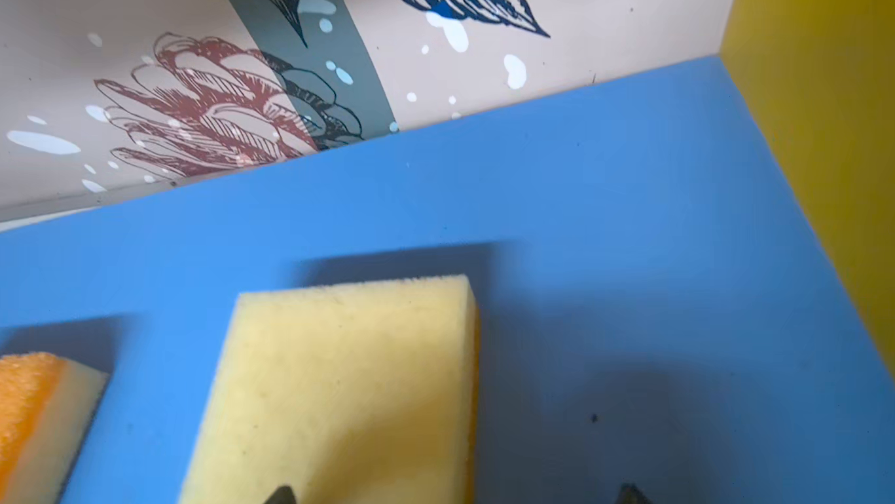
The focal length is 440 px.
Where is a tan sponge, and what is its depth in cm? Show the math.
Position in the image: (354, 413)
Endpoints: (192, 457), (472, 469)
Apparent size = sqrt((472 - 192)**2 + (469 - 457)**2) = 280 px
True size ~ 7.0 cm
Depth = focal length * true size / apparent size = 440 * 7.0 / 280 = 11.0 cm
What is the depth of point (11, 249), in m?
0.208
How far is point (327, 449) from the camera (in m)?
0.103
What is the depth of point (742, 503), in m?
0.095
